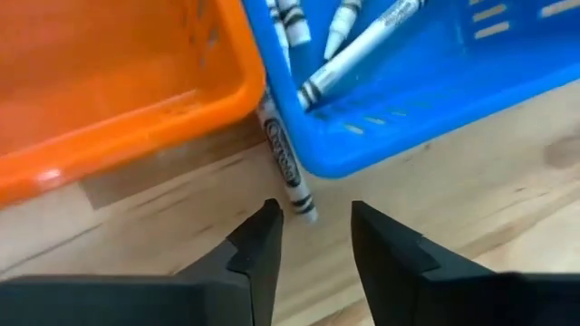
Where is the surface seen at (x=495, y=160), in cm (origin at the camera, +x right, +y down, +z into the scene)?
(10.6, -0.2, 15.1)

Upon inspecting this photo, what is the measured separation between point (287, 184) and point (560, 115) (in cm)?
15.5

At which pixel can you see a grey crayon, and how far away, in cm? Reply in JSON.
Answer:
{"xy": [285, 167], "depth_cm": 11.8}

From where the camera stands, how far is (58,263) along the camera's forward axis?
110 mm

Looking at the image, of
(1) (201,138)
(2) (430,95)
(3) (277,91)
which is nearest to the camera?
(3) (277,91)

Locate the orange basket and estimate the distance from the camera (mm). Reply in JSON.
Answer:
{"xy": [119, 108], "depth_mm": 106}

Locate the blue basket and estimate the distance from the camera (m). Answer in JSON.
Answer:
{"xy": [426, 100], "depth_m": 0.092}

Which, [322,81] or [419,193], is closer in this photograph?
[322,81]

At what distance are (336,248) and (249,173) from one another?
0.05 metres

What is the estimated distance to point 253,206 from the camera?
0.12 m

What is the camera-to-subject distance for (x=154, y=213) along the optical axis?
0.12m

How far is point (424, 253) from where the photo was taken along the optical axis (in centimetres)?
6.7

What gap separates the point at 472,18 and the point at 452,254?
106 millimetres

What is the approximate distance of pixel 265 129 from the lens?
114mm

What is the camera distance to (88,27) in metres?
0.10

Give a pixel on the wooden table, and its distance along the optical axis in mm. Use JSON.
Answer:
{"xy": [471, 189], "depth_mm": 151}

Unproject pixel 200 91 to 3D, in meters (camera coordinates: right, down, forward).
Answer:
(-0.034, -0.028, 0.109)

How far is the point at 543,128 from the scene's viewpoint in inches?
6.13

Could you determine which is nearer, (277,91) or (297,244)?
(277,91)

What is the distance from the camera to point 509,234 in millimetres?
161

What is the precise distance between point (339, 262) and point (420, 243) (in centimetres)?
7.2
